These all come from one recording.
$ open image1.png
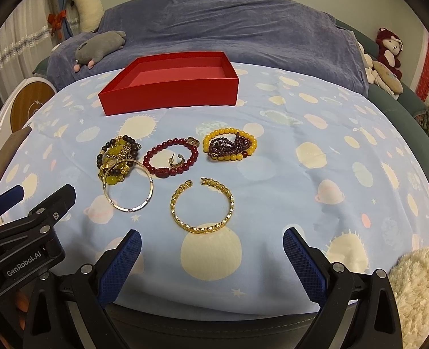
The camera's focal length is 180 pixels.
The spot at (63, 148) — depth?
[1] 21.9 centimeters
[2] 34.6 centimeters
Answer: 1
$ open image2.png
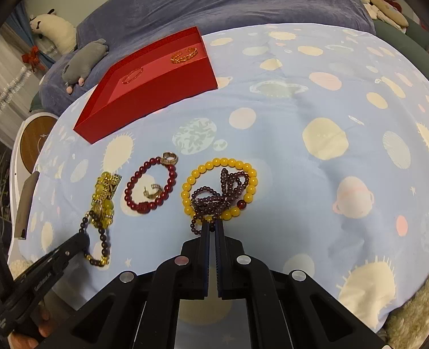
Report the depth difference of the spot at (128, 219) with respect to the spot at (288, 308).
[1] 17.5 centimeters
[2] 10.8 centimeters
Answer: 2
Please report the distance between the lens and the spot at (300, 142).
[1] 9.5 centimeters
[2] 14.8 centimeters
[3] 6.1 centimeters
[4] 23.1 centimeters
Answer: 2
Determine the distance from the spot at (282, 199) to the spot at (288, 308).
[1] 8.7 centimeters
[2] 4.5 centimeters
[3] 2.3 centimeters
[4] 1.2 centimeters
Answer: 1
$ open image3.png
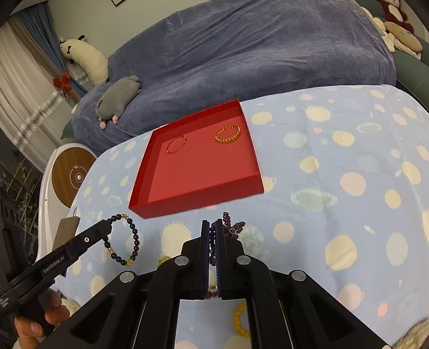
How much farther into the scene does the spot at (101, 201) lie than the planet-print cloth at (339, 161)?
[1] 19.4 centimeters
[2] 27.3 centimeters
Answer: 1
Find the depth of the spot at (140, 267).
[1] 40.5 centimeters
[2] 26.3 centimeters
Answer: 2
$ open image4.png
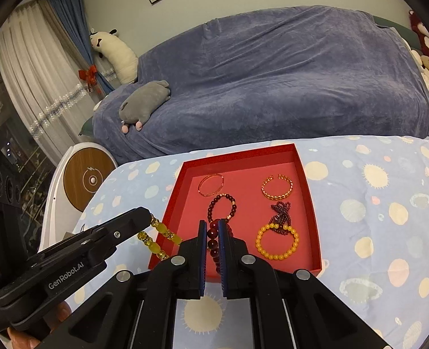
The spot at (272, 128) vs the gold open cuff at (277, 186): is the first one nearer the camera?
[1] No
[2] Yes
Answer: 1
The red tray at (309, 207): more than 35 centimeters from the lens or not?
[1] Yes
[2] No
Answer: 2
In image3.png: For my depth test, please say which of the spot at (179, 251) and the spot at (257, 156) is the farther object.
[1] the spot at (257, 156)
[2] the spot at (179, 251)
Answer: 1
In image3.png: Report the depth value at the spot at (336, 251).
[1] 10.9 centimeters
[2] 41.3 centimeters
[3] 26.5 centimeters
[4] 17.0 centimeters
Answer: 4
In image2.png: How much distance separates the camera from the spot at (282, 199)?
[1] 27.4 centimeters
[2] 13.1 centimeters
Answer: 2
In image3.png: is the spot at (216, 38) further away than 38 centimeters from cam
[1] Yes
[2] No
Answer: 1
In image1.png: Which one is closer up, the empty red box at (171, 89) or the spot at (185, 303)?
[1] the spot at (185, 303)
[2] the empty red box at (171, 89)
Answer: 1
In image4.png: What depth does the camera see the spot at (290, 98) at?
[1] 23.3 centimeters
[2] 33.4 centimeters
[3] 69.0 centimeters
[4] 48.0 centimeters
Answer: 3
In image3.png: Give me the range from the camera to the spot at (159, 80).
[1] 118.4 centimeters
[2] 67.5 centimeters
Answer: 1
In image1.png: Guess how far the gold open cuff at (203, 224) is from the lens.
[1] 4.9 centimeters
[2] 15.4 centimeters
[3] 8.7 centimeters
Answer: 2
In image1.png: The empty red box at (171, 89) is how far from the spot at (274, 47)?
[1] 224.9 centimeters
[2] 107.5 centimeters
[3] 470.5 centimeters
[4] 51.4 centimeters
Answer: 2
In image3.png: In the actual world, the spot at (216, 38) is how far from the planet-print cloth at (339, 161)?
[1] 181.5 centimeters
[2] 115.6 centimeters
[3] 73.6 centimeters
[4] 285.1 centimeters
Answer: 2
